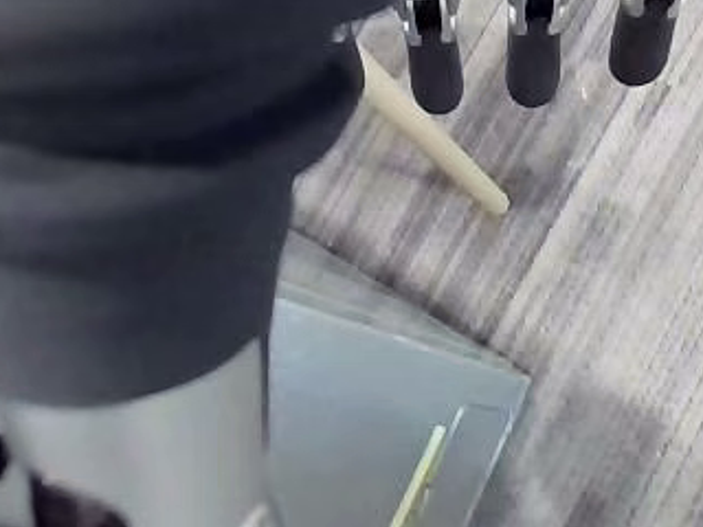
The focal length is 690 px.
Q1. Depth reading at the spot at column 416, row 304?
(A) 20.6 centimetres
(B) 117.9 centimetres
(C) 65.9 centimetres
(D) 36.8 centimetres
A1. C

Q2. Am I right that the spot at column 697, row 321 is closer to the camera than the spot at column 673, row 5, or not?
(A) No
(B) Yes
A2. A

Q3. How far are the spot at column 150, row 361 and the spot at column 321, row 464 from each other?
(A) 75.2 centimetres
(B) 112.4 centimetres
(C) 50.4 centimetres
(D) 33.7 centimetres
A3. D

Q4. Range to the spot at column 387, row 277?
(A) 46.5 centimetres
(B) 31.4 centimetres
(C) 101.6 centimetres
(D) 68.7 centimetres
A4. D

